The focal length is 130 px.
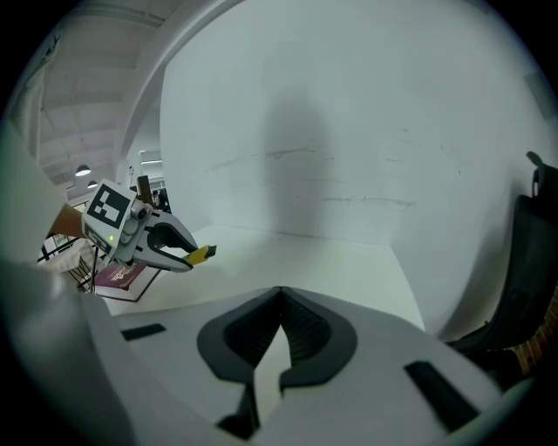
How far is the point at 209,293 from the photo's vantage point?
24.8 centimetres

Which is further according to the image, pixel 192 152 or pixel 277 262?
pixel 192 152

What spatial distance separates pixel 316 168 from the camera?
14.77 inches

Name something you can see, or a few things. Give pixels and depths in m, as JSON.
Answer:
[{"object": "knife", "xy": [199, 255], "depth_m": 0.191}]

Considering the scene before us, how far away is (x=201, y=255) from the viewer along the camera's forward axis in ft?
0.61

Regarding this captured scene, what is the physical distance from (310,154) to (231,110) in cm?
38.3

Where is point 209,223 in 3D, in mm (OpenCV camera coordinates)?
(-404, 4, 692)

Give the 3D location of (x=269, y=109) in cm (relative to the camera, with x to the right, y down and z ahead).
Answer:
(-3.8, -38.4, 36.3)

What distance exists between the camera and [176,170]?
2.284ft

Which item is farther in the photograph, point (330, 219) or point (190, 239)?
point (330, 219)

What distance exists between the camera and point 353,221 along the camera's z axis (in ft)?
1.24

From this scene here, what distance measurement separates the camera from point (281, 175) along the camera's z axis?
16.92 inches

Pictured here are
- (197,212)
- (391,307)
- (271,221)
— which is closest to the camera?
(391,307)

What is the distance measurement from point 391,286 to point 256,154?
0.55m

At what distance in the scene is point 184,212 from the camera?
795mm

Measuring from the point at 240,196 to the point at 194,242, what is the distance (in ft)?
1.12

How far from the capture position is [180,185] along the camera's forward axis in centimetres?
72.6

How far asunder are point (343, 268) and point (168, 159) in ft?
3.87
